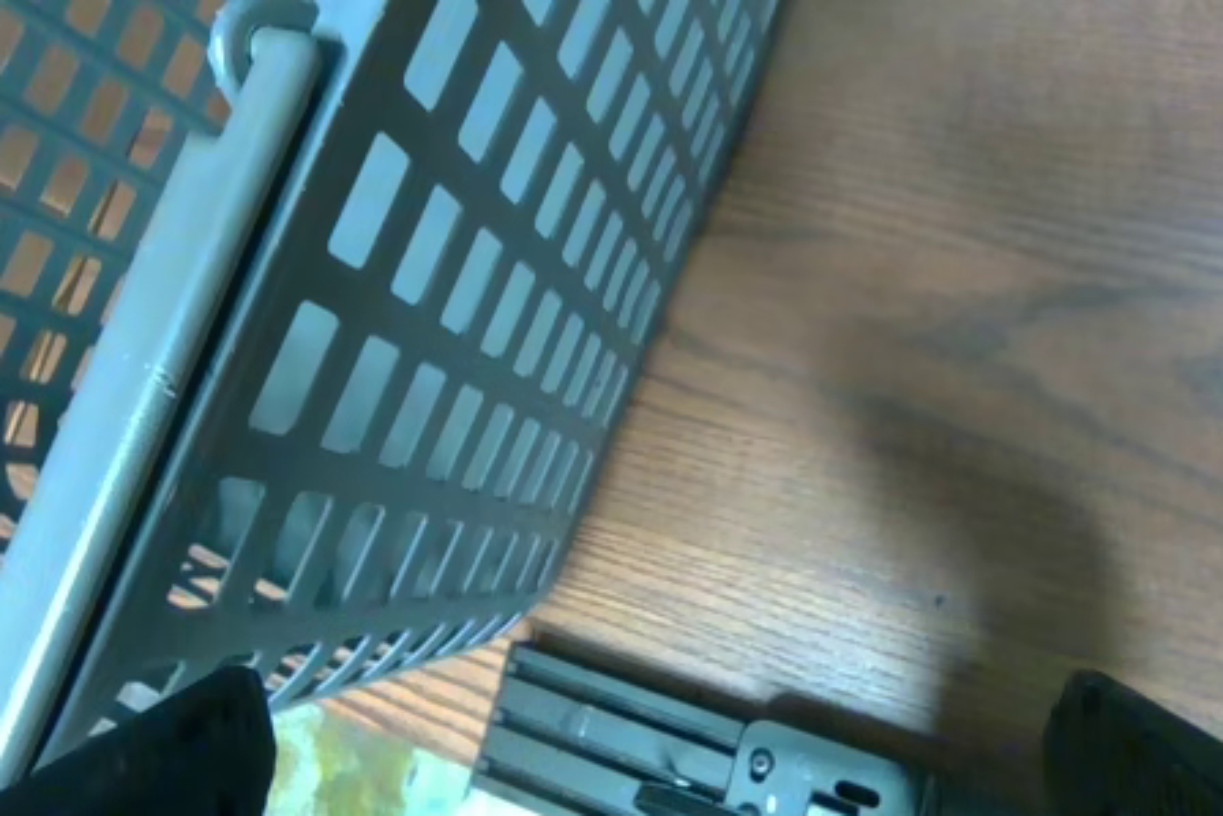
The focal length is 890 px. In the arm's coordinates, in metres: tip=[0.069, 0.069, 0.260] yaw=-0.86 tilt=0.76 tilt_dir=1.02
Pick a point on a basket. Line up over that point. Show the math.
Basket: pixel (318, 323)
Where the gripper would land: (845, 666)
Offset right in the image: about -0.065 m
Offset up in the image: about 0.060 m
Image right, in the arm's axes = (cos(yaw), sin(yaw)) = (cos(-0.86), sin(-0.86)) = (0.652, -0.758)
Image up, in the arm's axes = (-sin(yaw), cos(yaw)) = (0.758, 0.652)
Move = offset right * image right + offset up * image up = -0.065 * (0.652, -0.758) + 0.060 * (0.758, 0.652) = (0.003, 0.088) m
New position = tip + move = (0.069, 0.069) + (0.003, 0.088) = (0.072, 0.157) m
Distance to move = sqrt(0.003^2 + 0.088^2) = 0.088 m
Lined up before the move (within 0.02 m)? 0.088 >= 0.02, so no
